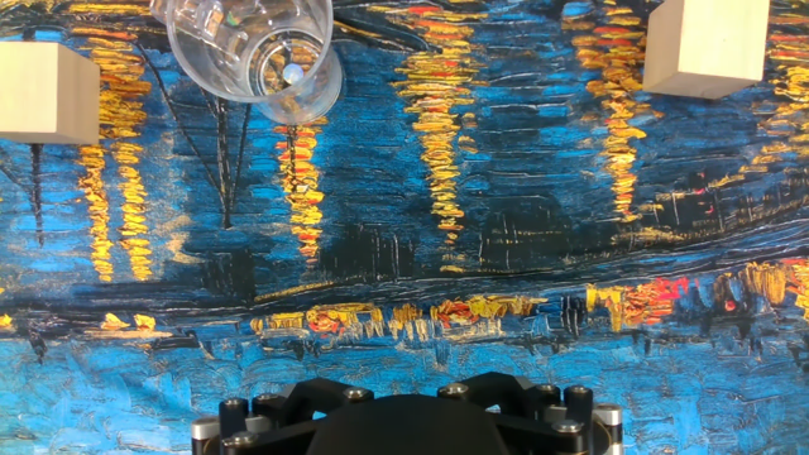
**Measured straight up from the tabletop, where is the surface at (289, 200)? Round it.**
Approx. 0 centimetres

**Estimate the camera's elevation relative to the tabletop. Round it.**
Approx. 44 centimetres

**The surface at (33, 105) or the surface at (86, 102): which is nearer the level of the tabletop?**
The surface at (86, 102)

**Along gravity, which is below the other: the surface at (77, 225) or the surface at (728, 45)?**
The surface at (77, 225)

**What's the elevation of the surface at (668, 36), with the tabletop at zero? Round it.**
Approx. 4 centimetres

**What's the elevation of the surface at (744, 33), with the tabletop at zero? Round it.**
Approx. 6 centimetres

